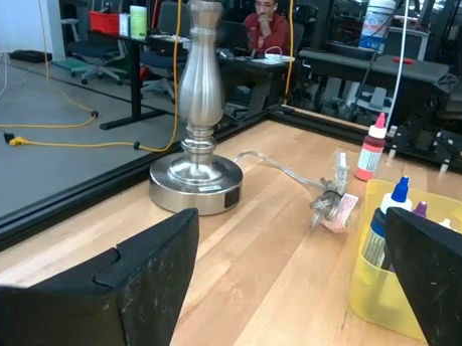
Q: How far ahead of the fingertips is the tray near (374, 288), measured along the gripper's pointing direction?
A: about 12.1 centimeters
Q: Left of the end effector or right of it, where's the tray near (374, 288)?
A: right
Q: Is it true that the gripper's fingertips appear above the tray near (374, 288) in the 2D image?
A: yes
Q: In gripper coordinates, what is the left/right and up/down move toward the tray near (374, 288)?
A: right 8.0 centimeters, down 12.9 centimeters
